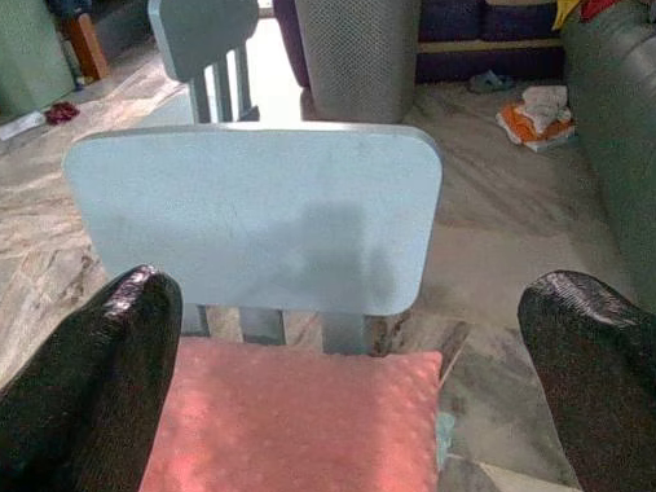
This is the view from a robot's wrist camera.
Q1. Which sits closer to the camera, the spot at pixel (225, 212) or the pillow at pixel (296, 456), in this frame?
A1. pillow at pixel (296, 456)

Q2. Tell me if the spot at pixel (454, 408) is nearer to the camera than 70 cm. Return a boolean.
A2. False

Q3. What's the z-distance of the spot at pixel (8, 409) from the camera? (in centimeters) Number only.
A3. 5.9

